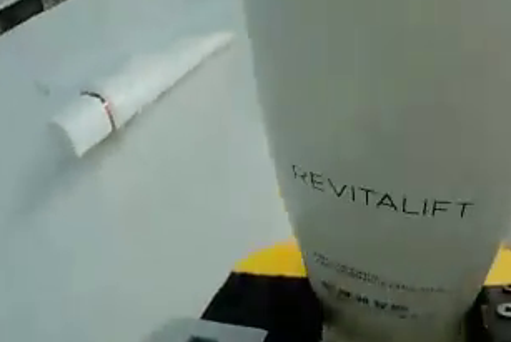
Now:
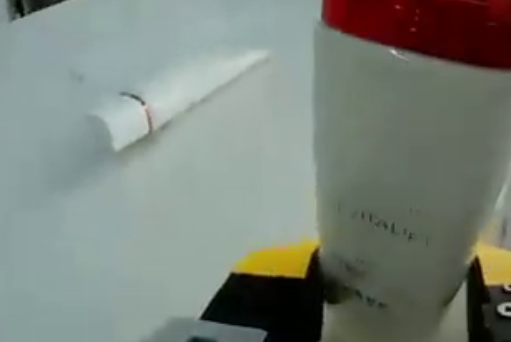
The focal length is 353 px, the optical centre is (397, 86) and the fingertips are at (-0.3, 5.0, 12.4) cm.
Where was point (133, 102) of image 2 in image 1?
[93, 101]
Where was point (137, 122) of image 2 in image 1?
[99, 122]
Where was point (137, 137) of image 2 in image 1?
[100, 138]
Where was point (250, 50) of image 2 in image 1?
[214, 34]
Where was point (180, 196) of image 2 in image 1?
[150, 194]
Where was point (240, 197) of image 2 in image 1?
[213, 188]
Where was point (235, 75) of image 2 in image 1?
[199, 61]
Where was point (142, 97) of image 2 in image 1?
[102, 94]
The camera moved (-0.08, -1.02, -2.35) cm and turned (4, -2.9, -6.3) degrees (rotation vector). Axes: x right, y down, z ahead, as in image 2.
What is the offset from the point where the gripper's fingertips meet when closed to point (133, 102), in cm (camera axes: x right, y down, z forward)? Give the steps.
Same point in image 1: (93, 101)
Lens distortion: too large to triangulate
Estimated depth ≈ 18.3 cm
Right of the camera ≈ -17.2 cm
Down from the camera ≈ 1.0 cm
From the fingertips = (right, down, depth) - fingertips = (-17.2, 1.0, 18.3) - (-0.3, 5.0, 12.4) = (-16.9, -4.0, 5.9) cm
Between the fingers? no
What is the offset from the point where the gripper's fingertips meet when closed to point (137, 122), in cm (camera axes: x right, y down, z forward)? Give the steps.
Same point in image 1: (99, 122)
Lens distortion: too large to triangulate
Estimated depth ≈ 18.1 cm
Right of the camera ≈ -16.7 cm
Down from the camera ≈ 2.3 cm
From the fingertips = (right, down, depth) - fingertips = (-16.7, 2.3, 18.1) - (-0.3, 5.0, 12.4) = (-16.4, -2.7, 5.7) cm
Between the fingers? no
